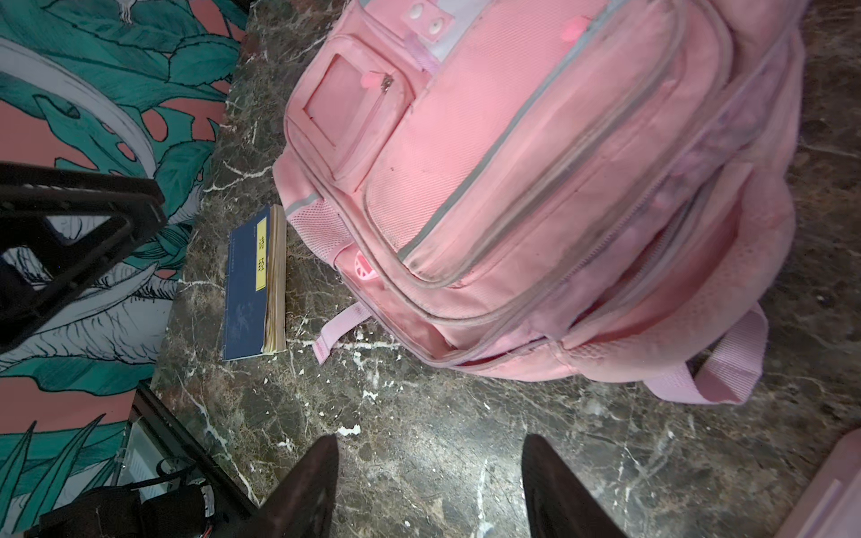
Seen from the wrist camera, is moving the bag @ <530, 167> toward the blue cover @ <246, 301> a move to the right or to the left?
left

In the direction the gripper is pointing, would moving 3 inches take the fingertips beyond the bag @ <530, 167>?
no

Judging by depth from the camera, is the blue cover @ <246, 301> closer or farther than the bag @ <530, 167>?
farther

